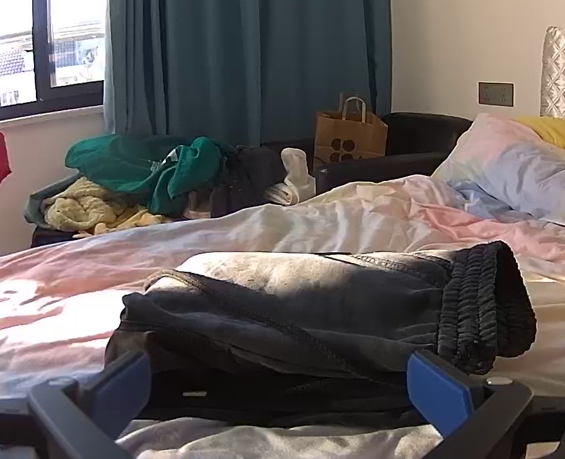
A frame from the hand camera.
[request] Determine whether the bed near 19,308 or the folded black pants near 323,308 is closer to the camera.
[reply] the folded black pants
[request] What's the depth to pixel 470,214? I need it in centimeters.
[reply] 82.1 cm
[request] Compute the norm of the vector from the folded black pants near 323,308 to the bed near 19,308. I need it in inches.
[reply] 16.0 in
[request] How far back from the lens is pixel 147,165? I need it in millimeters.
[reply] 1630 mm
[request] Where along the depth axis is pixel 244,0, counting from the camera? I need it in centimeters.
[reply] 176.6 cm
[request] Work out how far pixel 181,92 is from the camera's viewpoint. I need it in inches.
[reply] 69.7 in
